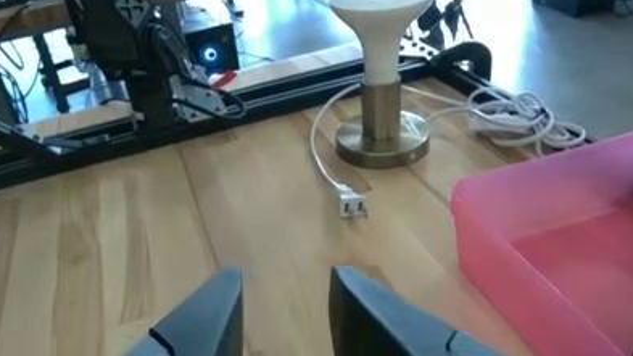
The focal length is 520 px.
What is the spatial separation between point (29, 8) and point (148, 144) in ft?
3.47

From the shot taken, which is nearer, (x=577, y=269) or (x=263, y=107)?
(x=577, y=269)

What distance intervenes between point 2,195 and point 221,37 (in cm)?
185.3

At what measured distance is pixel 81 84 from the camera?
8.766 ft

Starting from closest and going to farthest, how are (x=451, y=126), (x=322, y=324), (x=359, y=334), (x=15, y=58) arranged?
(x=359, y=334)
(x=322, y=324)
(x=451, y=126)
(x=15, y=58)

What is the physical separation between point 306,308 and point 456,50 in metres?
0.45

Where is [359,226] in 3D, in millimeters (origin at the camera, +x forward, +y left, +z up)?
(471, -36, -43)

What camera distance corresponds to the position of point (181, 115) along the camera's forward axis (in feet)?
2.10

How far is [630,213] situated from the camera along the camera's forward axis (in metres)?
0.45

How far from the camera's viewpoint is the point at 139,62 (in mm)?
562

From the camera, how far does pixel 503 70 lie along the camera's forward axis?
282.9 centimetres

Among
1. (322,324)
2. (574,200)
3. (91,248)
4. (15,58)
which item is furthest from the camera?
(15,58)

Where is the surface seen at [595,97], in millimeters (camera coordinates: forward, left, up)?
(2473, -1201, 347)

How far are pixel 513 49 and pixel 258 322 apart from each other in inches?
117.48

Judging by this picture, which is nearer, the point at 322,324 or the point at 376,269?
the point at 322,324

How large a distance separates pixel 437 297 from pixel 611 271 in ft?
0.41

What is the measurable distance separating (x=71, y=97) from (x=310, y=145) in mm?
2457

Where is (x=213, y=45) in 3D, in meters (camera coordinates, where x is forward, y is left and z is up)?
(2.292, 0.458, 0.580)

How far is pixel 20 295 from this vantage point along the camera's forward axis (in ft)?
1.38

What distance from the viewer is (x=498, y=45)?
10.208 ft

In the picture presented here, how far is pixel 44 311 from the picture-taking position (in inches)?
15.90

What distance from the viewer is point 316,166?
0.56 metres

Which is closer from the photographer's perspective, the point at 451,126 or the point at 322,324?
the point at 322,324
